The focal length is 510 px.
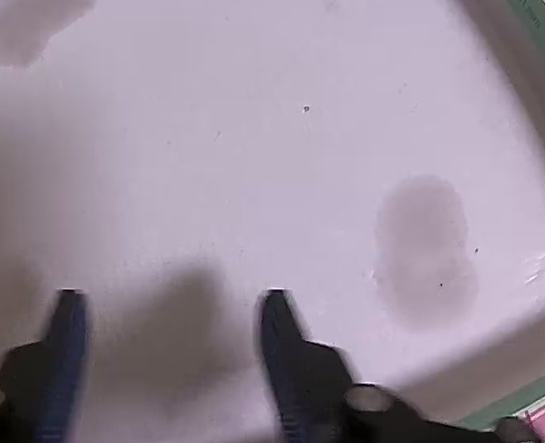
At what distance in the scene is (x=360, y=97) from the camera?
0.168m

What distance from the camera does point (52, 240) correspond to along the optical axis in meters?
0.160

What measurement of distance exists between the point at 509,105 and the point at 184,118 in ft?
0.383

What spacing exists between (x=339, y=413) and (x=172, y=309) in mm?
83

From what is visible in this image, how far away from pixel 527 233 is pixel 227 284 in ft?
0.331

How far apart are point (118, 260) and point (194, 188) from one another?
0.112ft

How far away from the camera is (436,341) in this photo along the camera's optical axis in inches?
5.92

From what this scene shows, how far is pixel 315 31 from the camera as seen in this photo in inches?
6.89

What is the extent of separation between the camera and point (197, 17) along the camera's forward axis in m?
0.178

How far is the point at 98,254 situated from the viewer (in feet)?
0.521

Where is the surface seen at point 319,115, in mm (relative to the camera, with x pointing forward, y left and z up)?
(167, -16, 35)

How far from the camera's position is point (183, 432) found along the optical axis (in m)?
0.146

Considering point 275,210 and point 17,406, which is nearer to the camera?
point 17,406

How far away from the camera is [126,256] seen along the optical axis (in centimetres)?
15.8

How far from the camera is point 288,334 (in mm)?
106

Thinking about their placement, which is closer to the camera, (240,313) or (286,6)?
(240,313)

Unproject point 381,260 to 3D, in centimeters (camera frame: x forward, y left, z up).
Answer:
(15.6, -3.4, -1.2)

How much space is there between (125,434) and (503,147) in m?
0.155

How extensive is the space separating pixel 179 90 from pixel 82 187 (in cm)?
4.8

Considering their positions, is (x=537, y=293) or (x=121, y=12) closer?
(x=537, y=293)

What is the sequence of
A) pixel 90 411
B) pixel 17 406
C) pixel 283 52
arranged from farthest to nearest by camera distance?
pixel 283 52, pixel 90 411, pixel 17 406

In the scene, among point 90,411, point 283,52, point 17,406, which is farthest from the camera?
point 283,52

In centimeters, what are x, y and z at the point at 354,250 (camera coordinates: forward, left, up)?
(15.7, -2.6, -0.9)
